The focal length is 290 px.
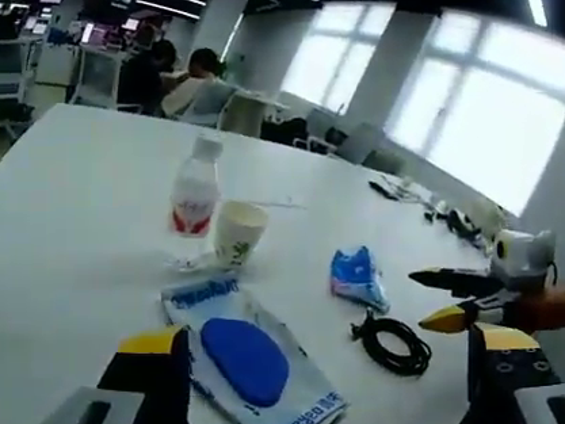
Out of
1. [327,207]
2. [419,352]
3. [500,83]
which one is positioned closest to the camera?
[419,352]

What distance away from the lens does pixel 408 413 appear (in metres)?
0.255

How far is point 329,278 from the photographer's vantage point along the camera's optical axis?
1.562 feet

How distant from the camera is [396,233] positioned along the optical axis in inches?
32.11

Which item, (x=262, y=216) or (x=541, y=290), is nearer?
(x=541, y=290)

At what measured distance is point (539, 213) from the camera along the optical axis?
1629 millimetres

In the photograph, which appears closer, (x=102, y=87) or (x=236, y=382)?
(x=236, y=382)

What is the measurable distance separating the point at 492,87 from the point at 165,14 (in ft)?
20.330

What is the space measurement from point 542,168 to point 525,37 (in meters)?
1.344

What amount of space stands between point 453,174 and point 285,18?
4.451 meters

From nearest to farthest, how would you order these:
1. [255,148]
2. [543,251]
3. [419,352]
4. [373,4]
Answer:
[543,251] < [419,352] < [255,148] < [373,4]

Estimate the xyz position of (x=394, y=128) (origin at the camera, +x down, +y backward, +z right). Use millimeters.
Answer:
(-905, -2808, 1186)

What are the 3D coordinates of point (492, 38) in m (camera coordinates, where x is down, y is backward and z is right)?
(-1.751, -1.877, 2.011)

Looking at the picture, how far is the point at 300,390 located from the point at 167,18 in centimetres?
683.5

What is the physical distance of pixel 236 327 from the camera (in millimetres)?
299

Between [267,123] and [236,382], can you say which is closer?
[236,382]

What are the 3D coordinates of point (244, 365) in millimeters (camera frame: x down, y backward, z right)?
(153, -258, -42)

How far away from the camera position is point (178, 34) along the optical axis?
16.782ft

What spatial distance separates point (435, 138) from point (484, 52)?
1.093m

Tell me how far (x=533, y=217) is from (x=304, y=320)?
2395 millimetres

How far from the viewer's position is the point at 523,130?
1741mm

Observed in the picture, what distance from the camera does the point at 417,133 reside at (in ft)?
8.512

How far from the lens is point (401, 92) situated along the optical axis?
2734 mm
